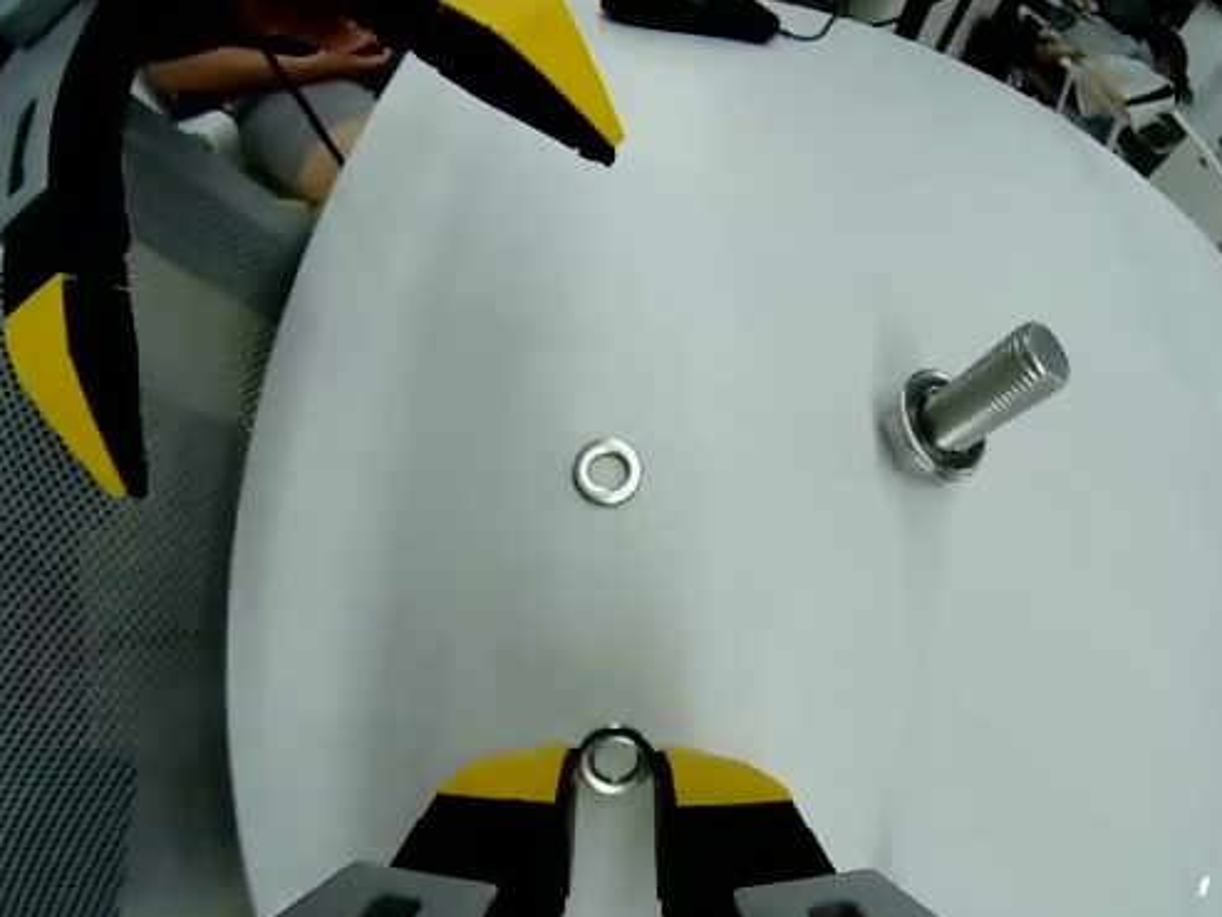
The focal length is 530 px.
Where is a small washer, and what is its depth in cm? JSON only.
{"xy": [611, 496], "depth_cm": 14.6}
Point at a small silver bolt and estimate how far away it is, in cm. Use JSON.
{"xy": [940, 422], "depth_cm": 12.8}
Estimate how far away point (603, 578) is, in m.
0.143
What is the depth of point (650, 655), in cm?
13.8
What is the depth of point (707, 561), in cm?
14.4
